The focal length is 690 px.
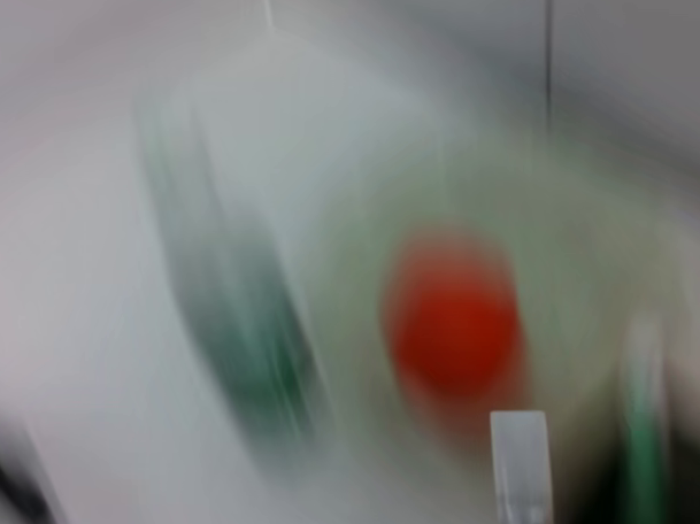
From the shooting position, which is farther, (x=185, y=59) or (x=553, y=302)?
(x=185, y=59)

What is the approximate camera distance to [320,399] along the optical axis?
1.448ft

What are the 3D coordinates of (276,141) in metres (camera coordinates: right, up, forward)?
(-0.063, 0.104, 0.603)

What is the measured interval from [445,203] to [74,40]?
47.1 centimetres

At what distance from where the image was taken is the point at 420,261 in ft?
1.59

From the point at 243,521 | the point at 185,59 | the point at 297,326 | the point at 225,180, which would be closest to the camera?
the point at 243,521

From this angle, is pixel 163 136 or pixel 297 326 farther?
pixel 163 136

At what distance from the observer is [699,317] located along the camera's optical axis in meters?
0.41

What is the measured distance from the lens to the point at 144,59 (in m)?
0.71

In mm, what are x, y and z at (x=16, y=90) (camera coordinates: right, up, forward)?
(-346, 179, 734)

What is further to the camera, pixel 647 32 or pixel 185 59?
pixel 185 59

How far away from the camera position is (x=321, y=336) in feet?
1.55

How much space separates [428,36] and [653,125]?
22.4 cm

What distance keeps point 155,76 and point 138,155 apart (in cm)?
10.6

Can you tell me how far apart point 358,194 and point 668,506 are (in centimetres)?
30.1

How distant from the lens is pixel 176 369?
19.25 inches

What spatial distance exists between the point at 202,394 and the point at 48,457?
0.11 m

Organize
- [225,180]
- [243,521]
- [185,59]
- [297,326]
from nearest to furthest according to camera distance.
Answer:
1. [243,521]
2. [297,326]
3. [225,180]
4. [185,59]

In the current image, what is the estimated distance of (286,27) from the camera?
69.1 centimetres

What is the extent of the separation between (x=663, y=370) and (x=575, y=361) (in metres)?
0.05

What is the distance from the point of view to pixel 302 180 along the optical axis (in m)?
0.57

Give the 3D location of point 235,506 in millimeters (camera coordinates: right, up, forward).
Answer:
(-68, -145, 415)

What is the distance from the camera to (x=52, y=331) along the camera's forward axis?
0.54 meters
